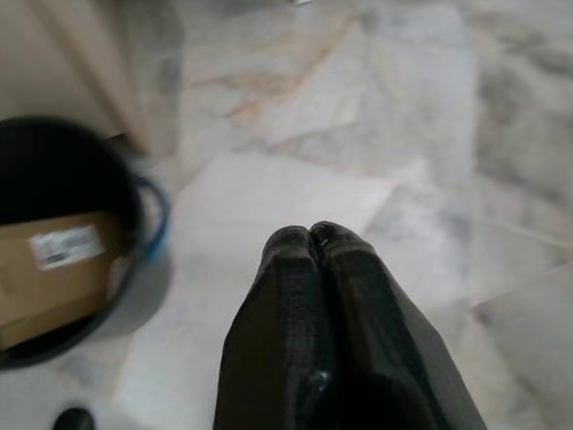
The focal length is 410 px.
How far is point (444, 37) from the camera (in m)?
0.84
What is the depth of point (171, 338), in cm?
70.9
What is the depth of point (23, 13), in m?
0.45
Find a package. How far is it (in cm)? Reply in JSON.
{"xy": [37, 278], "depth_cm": 55.9}
